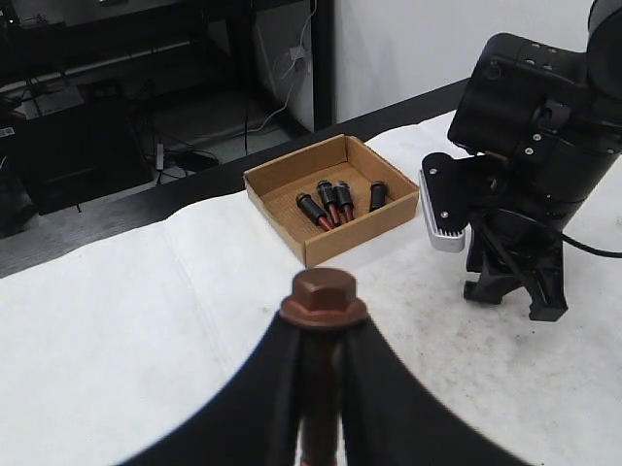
the upright bolt at (323, 294) vs the spot at pixel (435, 82) farther: The spot at pixel (435, 82).
farther from viewpoint the spot at pixel (260, 325) vs the spot at pixel (304, 341): The spot at pixel (260, 325).
depth to the spot at pixel (571, 287): 18.9 inches.
the spot at pixel (157, 127) camera depth: 84.8 inches.
the spot at pixel (533, 66) camera range: 12.2 inches.
